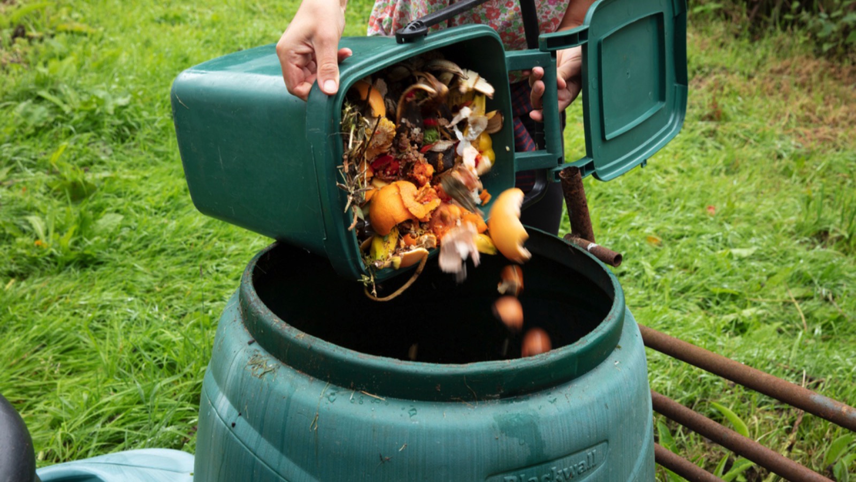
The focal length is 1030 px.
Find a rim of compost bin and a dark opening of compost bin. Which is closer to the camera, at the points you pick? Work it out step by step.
Rim of compost bin: pixel (441, 375), depth ≈ 100.8 cm
Dark opening of compost bin: pixel (435, 304), depth ≈ 145.9 cm
Compare the depths: 100.8 < 145.9
Closer to the camera: rim of compost bin
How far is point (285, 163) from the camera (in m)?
1.10
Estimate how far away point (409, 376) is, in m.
1.01
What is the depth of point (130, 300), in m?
1.87
